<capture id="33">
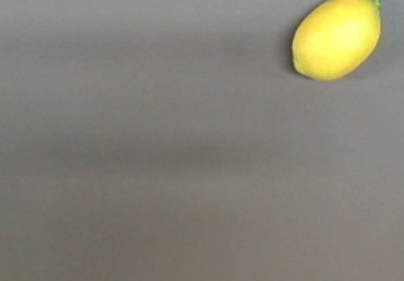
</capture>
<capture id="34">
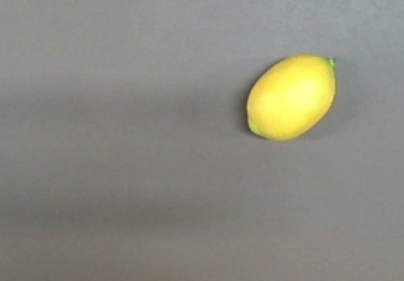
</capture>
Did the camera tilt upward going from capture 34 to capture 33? No
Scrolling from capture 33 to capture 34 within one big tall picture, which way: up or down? Up
